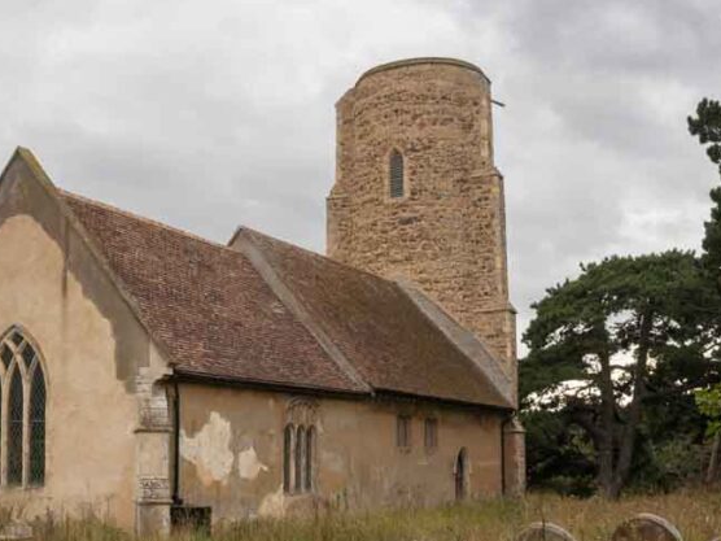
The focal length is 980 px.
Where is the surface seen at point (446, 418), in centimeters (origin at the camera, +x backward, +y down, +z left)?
(-2501, 379, -221)

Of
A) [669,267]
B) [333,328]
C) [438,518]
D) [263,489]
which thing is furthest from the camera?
[669,267]

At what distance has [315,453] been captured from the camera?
61.8 ft

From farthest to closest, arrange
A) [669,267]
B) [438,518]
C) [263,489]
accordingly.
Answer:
[669,267], [263,489], [438,518]

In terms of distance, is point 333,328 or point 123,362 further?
point 333,328

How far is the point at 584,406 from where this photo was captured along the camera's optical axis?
31.9 m

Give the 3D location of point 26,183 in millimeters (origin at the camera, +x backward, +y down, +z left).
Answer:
(-17279, -1534, 5907)

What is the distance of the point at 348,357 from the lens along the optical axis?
20.6m

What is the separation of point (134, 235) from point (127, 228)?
19cm

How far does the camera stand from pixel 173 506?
1498 centimetres

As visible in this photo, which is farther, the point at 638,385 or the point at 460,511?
the point at 638,385

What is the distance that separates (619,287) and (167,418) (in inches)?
717

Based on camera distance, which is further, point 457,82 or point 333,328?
point 457,82

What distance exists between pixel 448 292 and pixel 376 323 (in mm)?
6547

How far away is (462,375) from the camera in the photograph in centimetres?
2711

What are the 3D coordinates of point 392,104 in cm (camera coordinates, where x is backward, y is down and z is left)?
(-3220, -545, -104)

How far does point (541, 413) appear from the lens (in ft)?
102

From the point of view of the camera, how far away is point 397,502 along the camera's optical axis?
70.3 feet

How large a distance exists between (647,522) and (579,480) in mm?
23068

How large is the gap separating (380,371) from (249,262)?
4042 millimetres

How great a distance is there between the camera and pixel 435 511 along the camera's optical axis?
1720 cm

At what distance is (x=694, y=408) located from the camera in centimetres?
3053

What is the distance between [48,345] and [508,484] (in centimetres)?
1610
